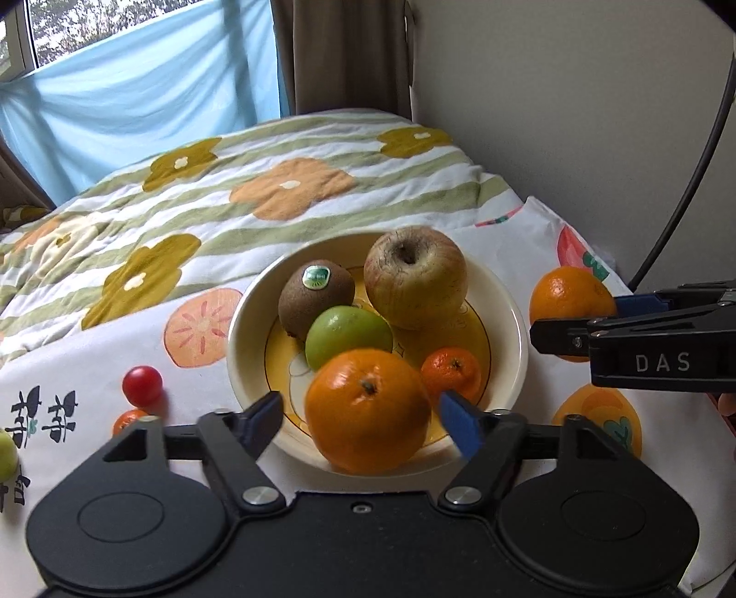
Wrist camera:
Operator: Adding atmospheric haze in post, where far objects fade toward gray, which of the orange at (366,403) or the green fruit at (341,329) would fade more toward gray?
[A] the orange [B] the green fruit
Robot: [B]
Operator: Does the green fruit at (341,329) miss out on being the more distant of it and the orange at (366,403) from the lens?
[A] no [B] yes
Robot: [A]
